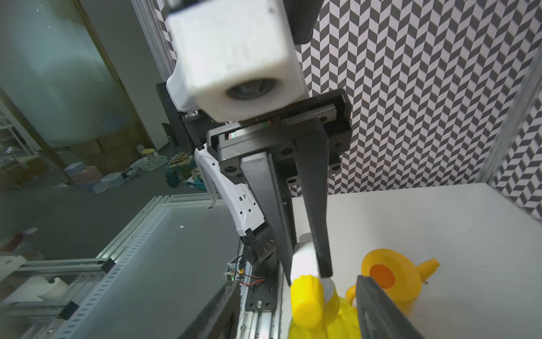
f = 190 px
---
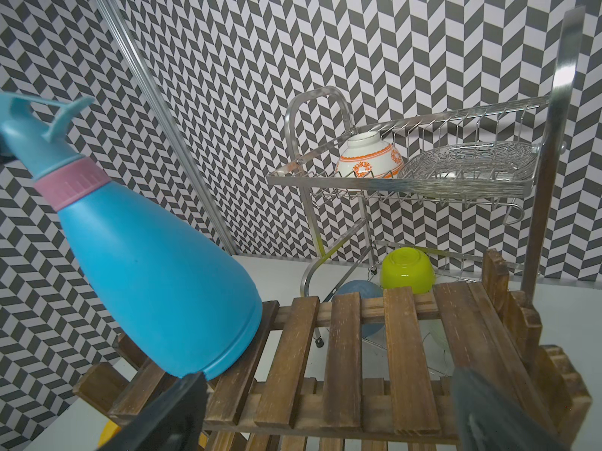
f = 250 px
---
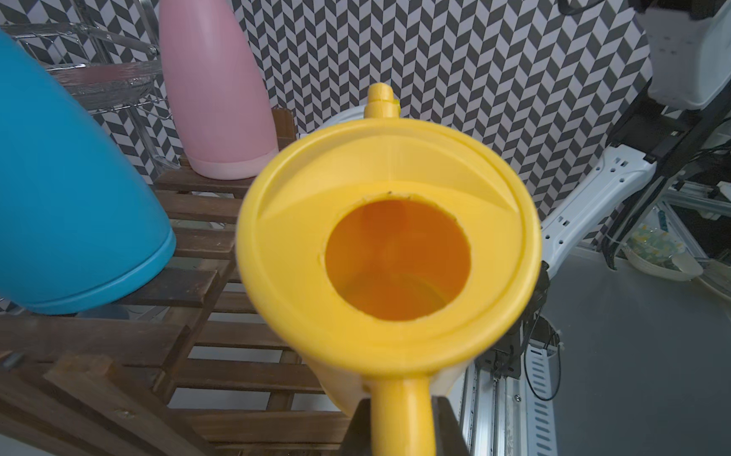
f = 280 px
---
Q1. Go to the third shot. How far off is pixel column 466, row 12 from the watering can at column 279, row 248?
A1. A string stretched from the watering can at column 279, row 248 to pixel column 466, row 12 would measure 61.7cm.

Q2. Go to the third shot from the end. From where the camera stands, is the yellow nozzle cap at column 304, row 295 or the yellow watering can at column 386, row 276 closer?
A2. Comparing the yellow nozzle cap at column 304, row 295 with the yellow watering can at column 386, row 276, the nearer to the camera is the yellow nozzle cap.

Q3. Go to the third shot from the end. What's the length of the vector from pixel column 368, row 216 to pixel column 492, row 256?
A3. Pixel column 492, row 256 lies at a distance from pixel column 368, row 216 of about 27.8cm.

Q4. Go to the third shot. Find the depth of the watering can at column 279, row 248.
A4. From where the picture was taken, the watering can at column 279, row 248 is about 7.4cm away.

